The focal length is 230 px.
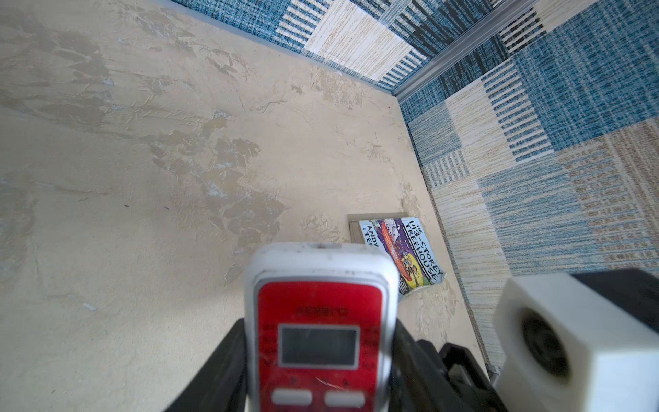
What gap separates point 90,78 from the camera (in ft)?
0.752

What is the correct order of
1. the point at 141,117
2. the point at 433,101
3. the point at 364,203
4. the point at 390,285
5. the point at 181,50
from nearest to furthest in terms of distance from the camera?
1. the point at 390,285
2. the point at 141,117
3. the point at 181,50
4. the point at 364,203
5. the point at 433,101

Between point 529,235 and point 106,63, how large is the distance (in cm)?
75.8

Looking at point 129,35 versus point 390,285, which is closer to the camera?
point 390,285

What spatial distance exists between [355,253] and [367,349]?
3.1 cm

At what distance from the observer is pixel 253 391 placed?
8.1 centimetres

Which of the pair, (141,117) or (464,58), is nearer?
(141,117)

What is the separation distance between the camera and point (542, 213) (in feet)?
1.575

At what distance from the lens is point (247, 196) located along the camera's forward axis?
0.965ft

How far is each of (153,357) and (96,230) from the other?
113mm

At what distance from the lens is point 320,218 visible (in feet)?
1.171

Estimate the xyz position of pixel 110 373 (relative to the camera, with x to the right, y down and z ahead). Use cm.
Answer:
(-16.1, 12.8, 18.0)

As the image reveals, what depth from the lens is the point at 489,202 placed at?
551mm

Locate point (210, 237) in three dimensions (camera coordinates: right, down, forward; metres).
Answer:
(-0.117, 0.040, 0.253)

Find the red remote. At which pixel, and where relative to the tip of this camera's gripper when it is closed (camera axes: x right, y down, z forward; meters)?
[320,263], offset (0.002, -0.031, -0.019)

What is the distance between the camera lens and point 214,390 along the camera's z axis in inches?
2.45

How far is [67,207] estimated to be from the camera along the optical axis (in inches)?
7.60

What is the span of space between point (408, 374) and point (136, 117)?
30.8 centimetres
